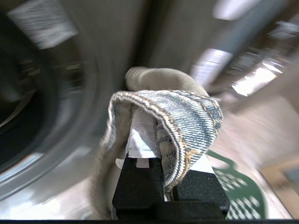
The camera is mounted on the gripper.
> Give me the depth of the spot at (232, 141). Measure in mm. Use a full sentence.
The z-distance from the camera to the spot at (232, 141) is 1179 millimetres.
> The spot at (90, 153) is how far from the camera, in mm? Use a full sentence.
The camera is separated from the spot at (90, 153) by 599 millimetres.
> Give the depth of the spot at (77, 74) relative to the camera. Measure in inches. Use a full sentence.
Looking through the camera, the spot at (77, 74) is about 13.8 inches away.
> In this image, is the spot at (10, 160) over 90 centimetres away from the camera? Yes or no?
no
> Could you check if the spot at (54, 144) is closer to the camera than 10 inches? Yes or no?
no
